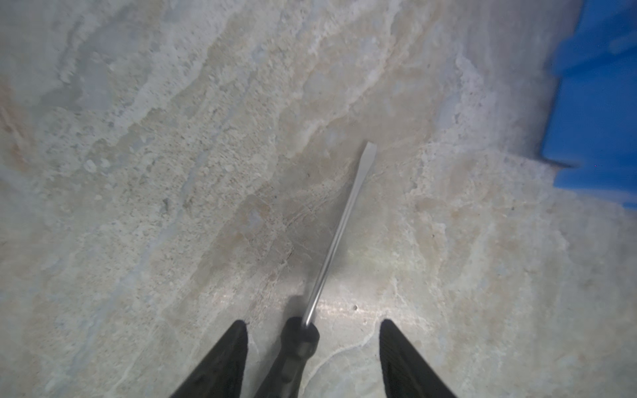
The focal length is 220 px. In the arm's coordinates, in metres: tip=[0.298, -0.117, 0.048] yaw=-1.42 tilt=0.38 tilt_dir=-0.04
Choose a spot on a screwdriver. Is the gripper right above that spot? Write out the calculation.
Screwdriver: pixel (299, 335)
Where the gripper would land: (310, 286)
Error right in the image ~ -0.006 m
Error up in the image ~ -0.022 m
Image right, in the arm's axes = (cos(yaw), sin(yaw)) = (cos(-1.42), sin(-1.42)) = (0.150, -0.989)
Image up, in the arm's axes = (-sin(yaw), cos(yaw)) = (0.989, 0.150)
Move = error right * image right + error up * image up = -0.006 * (0.150, -0.989) + (-0.022) * (0.989, 0.150) = (-0.023, 0.003) m
Target = tip + move = (0.298, -0.117) + (-0.023, 0.003) = (0.275, -0.114) m
Distance to move = sqrt((-0.023)**2 + 0.003**2) = 0.023 m
Lined up (within 0.02 m)? 0.023 >= 0.02, so no
